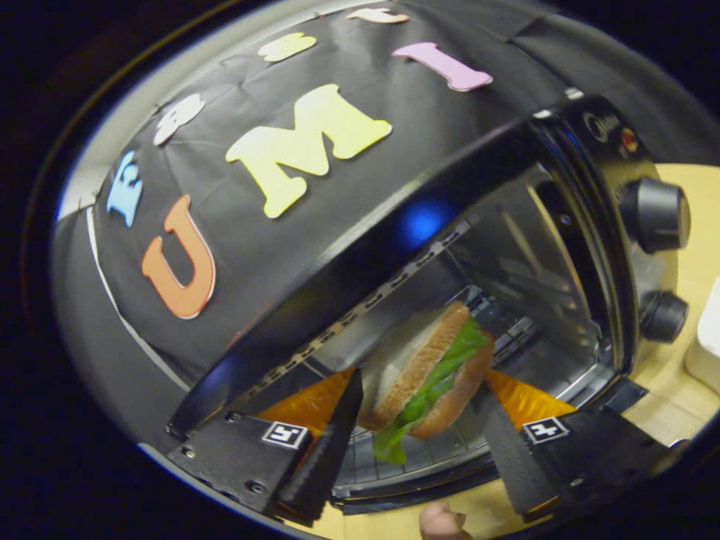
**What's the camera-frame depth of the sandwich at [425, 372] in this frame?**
Depth: 10.6 cm.

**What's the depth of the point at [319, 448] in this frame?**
Depth: 6.5 cm.

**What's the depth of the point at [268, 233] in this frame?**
Depth: 51.7 cm.

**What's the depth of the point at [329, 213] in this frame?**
Depth: 50.6 cm.

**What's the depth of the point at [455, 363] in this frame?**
Depth: 10.6 cm.

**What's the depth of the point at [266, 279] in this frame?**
Depth: 52.5 cm.

